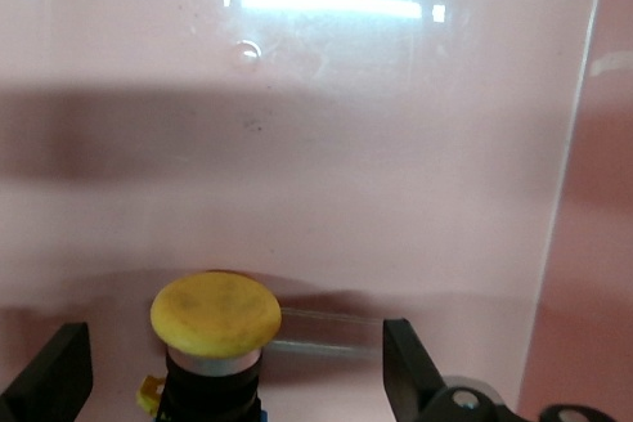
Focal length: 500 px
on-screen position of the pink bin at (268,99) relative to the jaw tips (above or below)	above
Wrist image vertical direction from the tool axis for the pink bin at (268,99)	up
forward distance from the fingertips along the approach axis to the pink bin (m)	0.008
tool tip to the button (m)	0.025
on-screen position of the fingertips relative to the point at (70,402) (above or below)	above
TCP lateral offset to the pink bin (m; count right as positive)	+0.010
